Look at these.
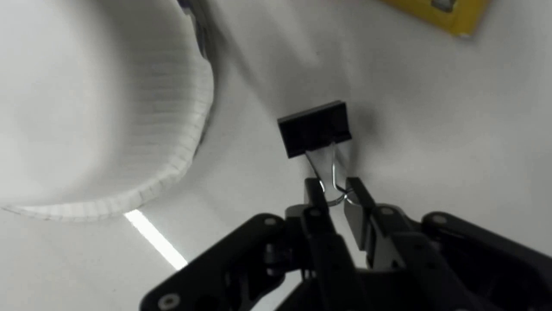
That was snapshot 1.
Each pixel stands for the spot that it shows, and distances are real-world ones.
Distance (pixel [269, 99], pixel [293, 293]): 10 cm
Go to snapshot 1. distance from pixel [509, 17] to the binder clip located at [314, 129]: 12 cm
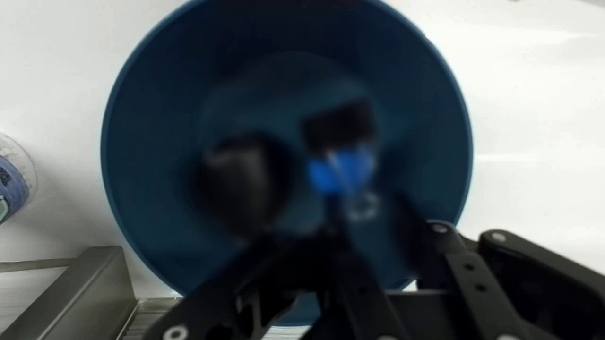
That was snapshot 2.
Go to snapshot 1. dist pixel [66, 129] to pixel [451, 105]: 18 cm
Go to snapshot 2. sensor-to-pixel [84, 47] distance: 21 cm
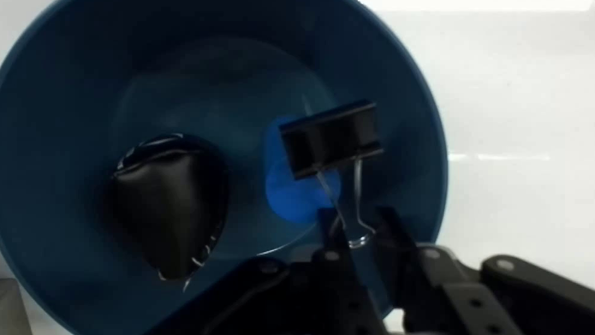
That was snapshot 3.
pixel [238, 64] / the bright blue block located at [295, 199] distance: 8 cm
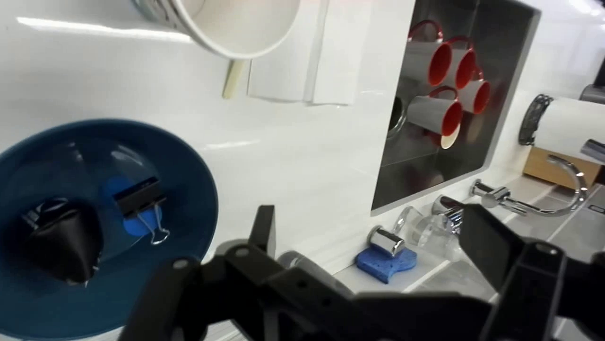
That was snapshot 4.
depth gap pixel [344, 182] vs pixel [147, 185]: 25 cm
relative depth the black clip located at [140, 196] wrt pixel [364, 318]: 21 cm
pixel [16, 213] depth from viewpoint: 27 cm
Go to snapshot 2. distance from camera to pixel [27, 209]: 24 cm
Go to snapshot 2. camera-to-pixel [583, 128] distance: 23 cm
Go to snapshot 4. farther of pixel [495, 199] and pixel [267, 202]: pixel [495, 199]
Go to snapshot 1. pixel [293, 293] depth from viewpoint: 9 cm
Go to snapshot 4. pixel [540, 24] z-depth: 84 cm
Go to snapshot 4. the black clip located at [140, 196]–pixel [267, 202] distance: 19 cm
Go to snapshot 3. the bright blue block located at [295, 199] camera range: 18 cm
